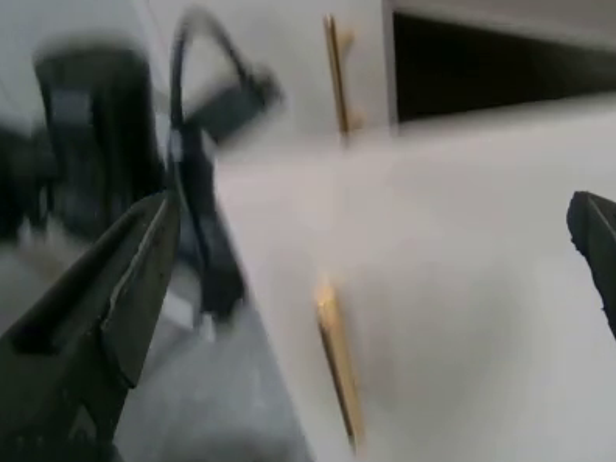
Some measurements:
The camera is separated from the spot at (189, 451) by 92.1 cm.
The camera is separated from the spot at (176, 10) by 65.2 cm.
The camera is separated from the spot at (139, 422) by 97.7 cm.
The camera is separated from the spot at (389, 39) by 46.2 cm.
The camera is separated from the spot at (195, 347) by 108.0 cm.
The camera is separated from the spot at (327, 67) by 53.1 cm.
